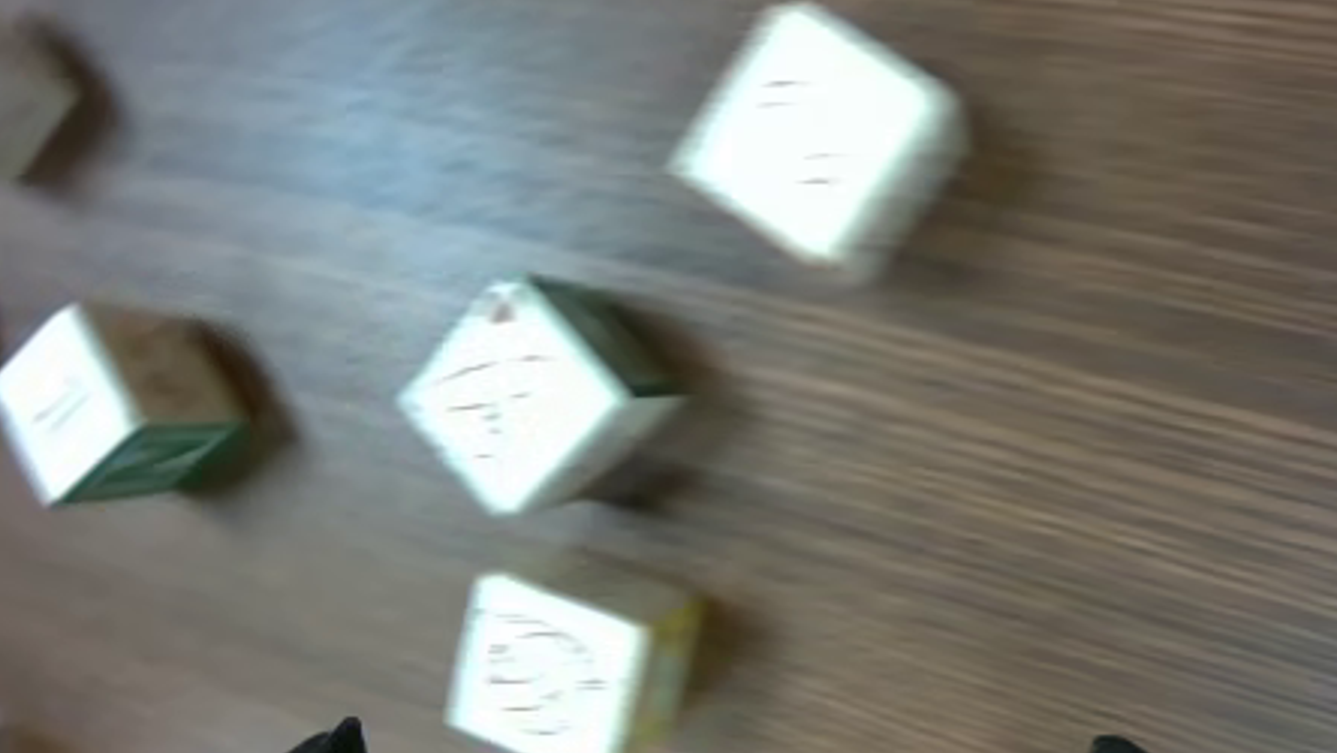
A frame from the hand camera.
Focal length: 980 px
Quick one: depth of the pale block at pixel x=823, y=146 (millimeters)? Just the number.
147
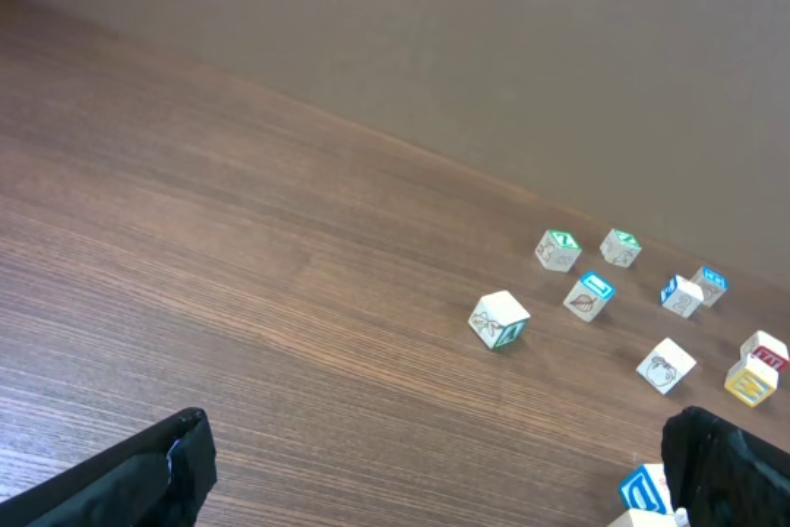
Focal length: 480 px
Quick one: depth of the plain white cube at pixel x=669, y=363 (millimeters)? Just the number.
390
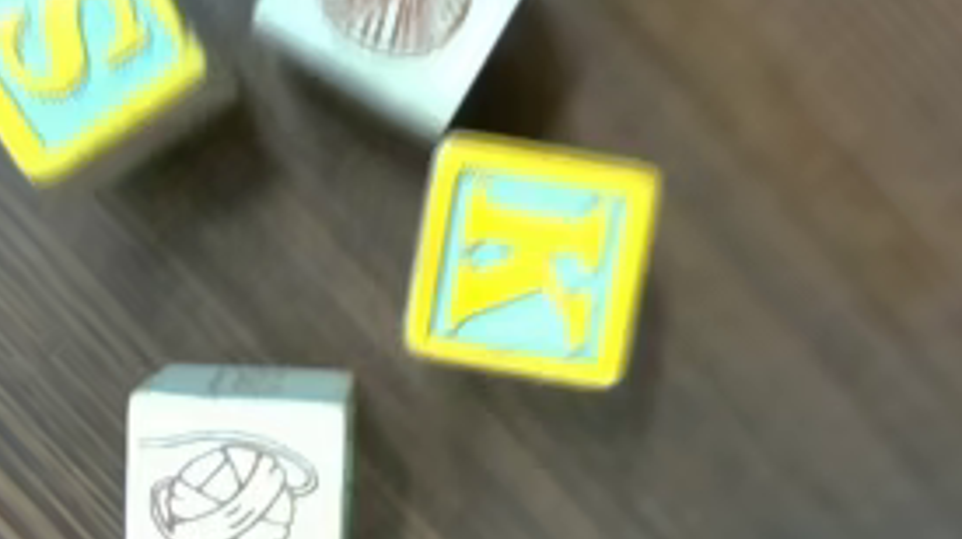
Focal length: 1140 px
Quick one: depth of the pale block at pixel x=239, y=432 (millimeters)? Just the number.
154
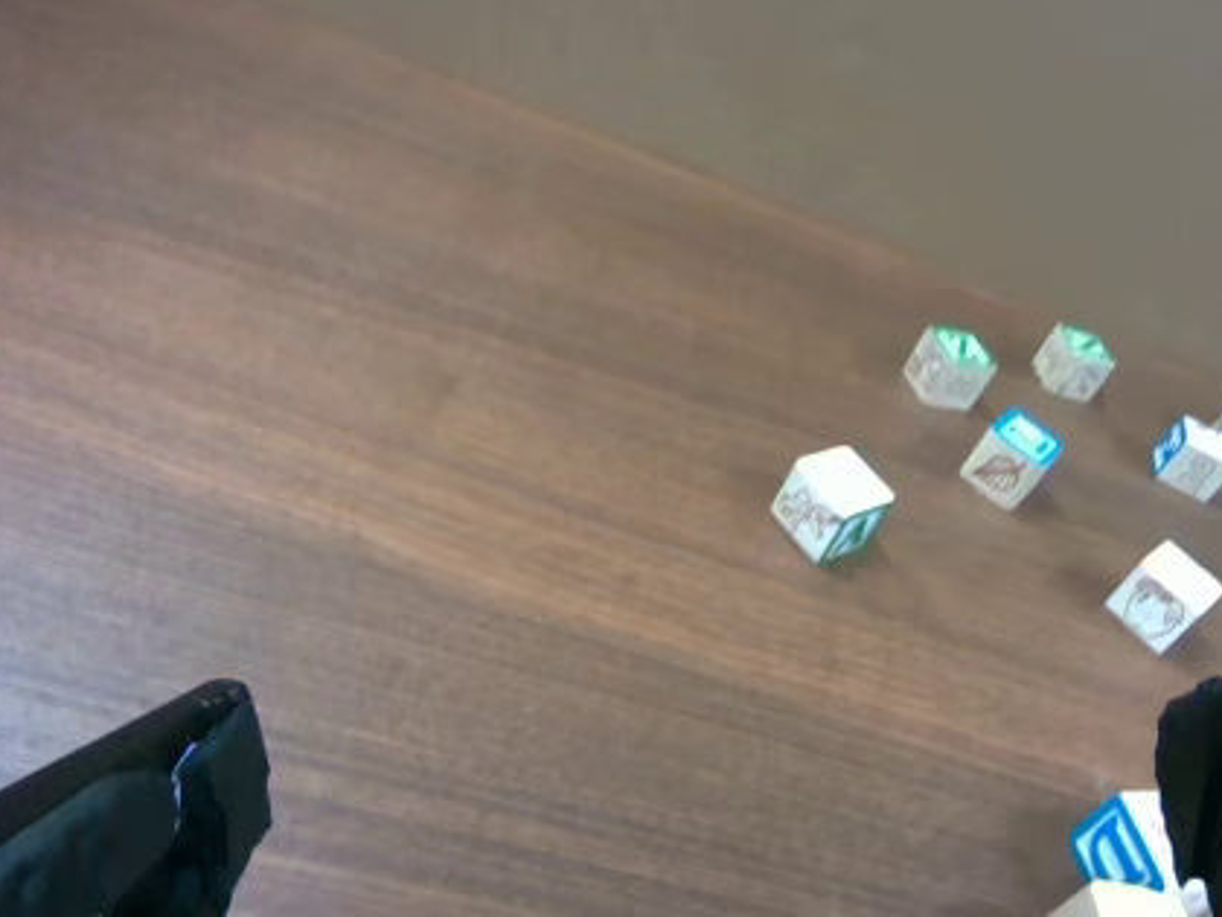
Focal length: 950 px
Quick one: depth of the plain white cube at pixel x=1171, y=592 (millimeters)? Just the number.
390
